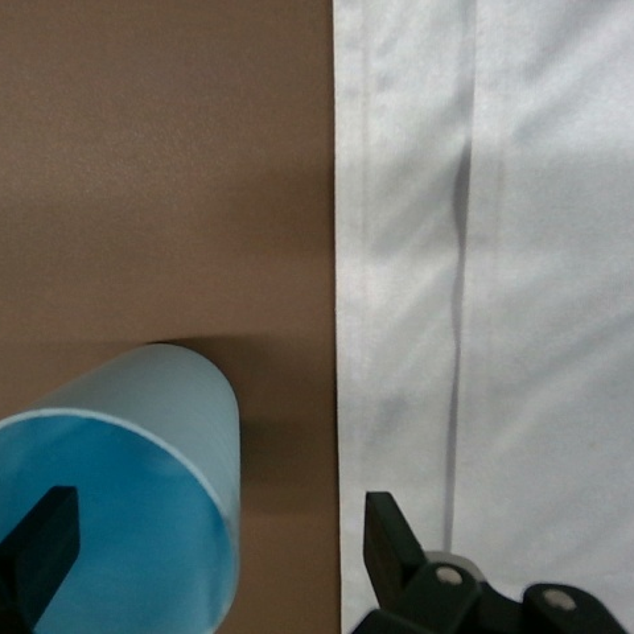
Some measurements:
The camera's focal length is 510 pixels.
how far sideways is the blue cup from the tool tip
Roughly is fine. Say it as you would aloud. One inch to the left
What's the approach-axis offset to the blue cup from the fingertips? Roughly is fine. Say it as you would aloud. One inch
